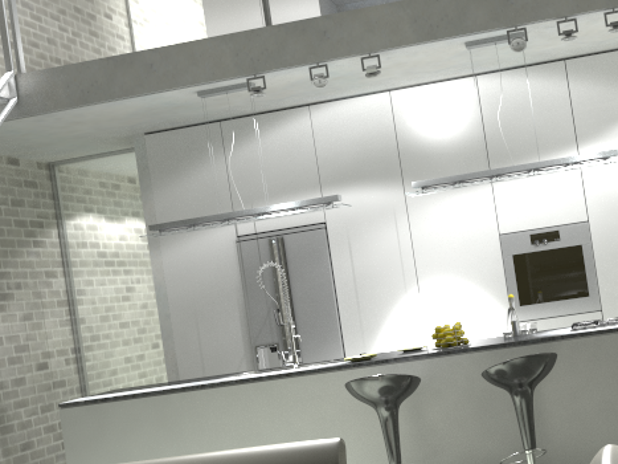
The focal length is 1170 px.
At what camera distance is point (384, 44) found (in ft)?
25.8

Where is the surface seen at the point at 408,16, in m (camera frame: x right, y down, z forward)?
(0.66, -1.43, 7.83)

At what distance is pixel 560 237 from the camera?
8.99 metres

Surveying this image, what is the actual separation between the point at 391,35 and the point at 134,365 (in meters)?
4.26

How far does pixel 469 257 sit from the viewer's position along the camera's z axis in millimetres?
9184

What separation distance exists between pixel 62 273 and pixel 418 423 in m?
4.56

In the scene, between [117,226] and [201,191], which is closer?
[201,191]

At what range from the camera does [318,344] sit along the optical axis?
31.0ft

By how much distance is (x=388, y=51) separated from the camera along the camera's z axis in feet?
26.0

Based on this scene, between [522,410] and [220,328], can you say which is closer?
[522,410]

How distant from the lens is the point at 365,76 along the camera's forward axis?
7915mm

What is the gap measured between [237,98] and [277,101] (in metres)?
0.44

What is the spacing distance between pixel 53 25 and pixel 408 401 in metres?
5.88

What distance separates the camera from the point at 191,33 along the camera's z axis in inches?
514

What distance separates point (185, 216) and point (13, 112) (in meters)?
1.79

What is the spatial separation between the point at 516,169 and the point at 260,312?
107 inches

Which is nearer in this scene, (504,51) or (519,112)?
(504,51)

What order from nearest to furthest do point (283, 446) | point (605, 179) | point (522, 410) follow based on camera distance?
point (283, 446) < point (522, 410) < point (605, 179)

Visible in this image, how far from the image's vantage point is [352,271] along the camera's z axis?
371 inches

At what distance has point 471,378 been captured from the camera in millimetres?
7259

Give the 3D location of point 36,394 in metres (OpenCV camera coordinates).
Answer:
(-2.26, 1.35, 9.96)

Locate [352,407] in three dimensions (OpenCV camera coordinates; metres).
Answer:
(0.28, 1.12, 7.46)

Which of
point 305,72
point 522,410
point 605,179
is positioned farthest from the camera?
point 605,179
